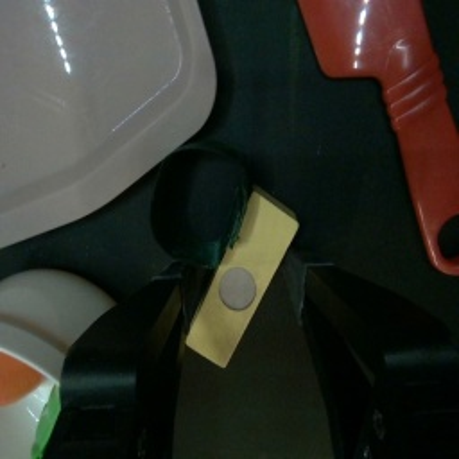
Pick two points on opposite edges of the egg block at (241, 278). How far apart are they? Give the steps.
Physical size ≈ 2.4 cm
Endpoints: (219, 267), (264, 290)
Size in the image = √((264 − 219)² + (290 − 267)²) = 51 px
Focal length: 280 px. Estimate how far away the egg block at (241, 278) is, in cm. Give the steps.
Distance from the camera = focal length × physical size ÷ size in the image = 280 × 2.4 ÷ 51 = 13.2 cm
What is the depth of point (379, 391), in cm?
7.3
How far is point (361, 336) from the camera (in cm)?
8.0
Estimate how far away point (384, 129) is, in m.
0.13
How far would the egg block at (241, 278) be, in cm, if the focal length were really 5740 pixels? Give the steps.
Distance from the camera = focal length × physical size ÷ size in the image = 5740 × 2.4 ÷ 51 = 270.1 cm
